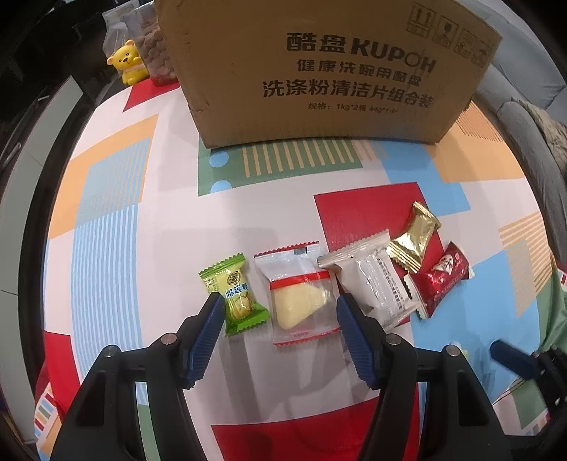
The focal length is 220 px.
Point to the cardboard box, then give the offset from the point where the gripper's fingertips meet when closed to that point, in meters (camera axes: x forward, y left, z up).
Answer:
[319,71], offset (-0.029, -0.024, 0.138)

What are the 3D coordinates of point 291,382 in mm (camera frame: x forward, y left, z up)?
(116, -7, -88)

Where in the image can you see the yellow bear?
(128, 62)

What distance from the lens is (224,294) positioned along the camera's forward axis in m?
0.122

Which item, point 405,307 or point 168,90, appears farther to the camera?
point 168,90

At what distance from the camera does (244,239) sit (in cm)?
14.5

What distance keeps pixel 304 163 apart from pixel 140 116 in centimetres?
21.9

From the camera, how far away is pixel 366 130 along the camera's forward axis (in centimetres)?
15.6

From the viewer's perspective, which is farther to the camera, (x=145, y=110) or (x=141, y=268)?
(x=145, y=110)

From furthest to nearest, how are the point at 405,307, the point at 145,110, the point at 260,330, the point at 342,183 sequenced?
the point at 145,110 > the point at 342,183 > the point at 260,330 > the point at 405,307

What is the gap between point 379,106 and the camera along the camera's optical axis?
0.129 meters

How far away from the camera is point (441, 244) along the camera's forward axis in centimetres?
13.9

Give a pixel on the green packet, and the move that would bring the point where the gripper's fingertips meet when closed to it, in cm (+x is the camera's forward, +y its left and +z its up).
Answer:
[234,294], offset (-0.9, 2.7, 0.4)

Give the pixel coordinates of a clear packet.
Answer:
(301, 298)

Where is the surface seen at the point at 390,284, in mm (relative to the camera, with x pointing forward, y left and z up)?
(105, -59, -23)

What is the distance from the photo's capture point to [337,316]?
4.64 inches

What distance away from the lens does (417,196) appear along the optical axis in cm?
15.3

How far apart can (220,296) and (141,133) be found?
20.8 cm

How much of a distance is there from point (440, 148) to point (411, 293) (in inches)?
6.49

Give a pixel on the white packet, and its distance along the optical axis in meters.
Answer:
(372,284), 0.106 meters

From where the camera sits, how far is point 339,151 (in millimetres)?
166

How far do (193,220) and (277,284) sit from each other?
7.8 centimetres
